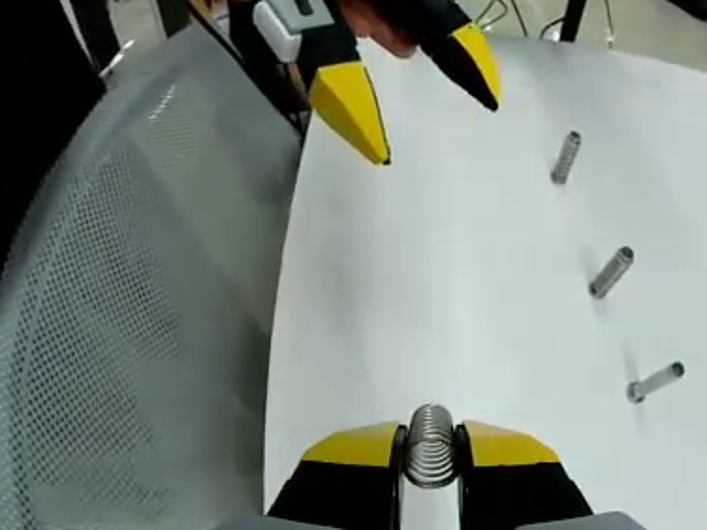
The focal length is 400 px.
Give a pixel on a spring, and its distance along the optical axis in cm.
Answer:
(431, 444), 10.8 cm

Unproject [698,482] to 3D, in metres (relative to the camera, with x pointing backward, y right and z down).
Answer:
(-0.179, 0.248, 0.172)

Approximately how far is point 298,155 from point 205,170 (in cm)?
11.6

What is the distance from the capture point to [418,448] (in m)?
0.11

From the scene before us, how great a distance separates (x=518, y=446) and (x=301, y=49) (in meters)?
0.17

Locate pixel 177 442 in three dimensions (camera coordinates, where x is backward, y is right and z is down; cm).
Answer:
(-24.2, -12.9, 12.4)

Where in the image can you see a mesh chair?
(128, 322)

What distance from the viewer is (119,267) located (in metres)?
0.25

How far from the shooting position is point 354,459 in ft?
0.29

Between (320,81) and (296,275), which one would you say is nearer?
(320,81)

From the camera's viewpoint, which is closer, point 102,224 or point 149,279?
point 102,224

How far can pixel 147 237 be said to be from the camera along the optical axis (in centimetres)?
27.4

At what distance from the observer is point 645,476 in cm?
19.5

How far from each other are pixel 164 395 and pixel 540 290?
29.8cm

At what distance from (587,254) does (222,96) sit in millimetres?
353

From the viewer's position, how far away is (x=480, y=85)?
183mm

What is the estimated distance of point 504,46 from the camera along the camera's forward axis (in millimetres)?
498

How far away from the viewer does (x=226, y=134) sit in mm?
333

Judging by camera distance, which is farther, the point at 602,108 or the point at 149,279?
the point at 602,108
